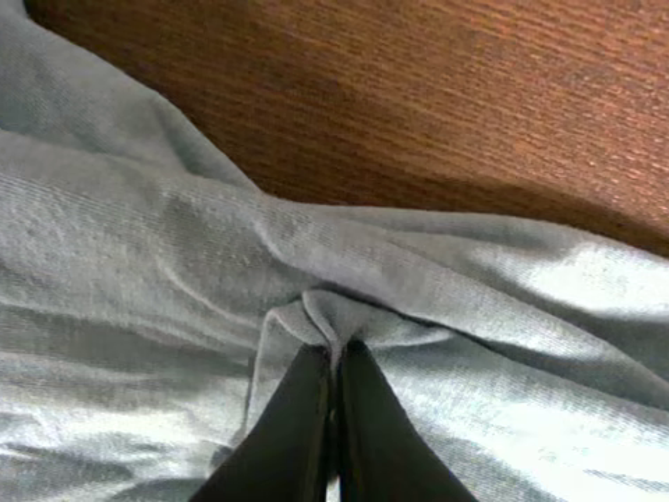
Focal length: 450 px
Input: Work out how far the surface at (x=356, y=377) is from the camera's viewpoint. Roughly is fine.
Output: The surface at (x=356, y=377) sits about 8 cm away.
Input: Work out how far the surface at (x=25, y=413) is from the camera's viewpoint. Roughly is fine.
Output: The surface at (x=25, y=413) sits about 11 cm away.
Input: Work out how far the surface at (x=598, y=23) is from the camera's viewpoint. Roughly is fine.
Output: The surface at (x=598, y=23) sits about 9 cm away.
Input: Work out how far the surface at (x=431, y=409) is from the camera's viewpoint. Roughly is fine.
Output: The surface at (x=431, y=409) sits about 10 cm away.
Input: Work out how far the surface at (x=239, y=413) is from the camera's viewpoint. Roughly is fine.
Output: The surface at (x=239, y=413) sits about 11 cm away.
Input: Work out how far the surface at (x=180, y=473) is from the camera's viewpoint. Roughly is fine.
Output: The surface at (x=180, y=473) sits about 12 cm away.
